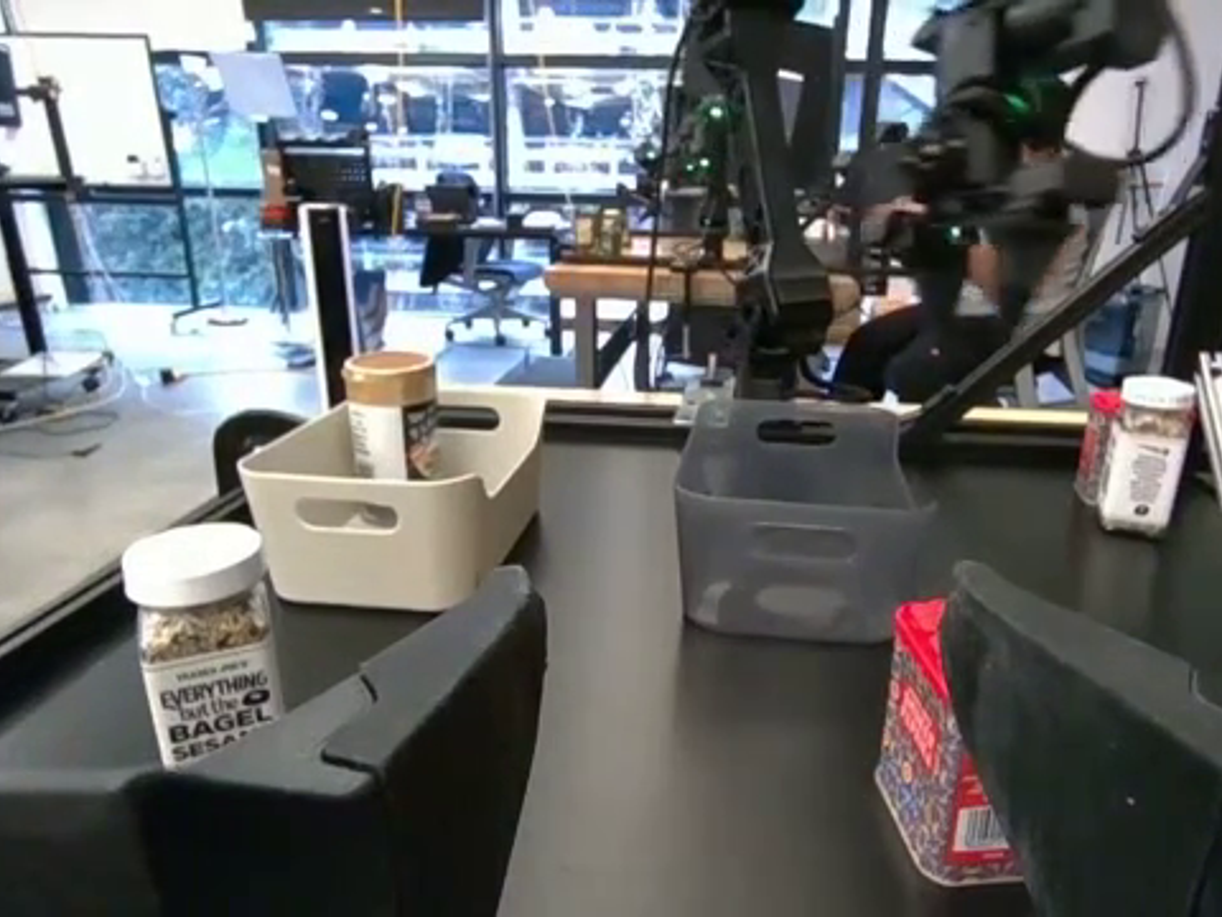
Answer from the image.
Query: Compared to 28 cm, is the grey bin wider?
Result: nope
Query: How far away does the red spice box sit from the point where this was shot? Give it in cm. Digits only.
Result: 32.2
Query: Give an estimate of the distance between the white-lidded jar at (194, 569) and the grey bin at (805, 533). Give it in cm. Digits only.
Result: 30.2
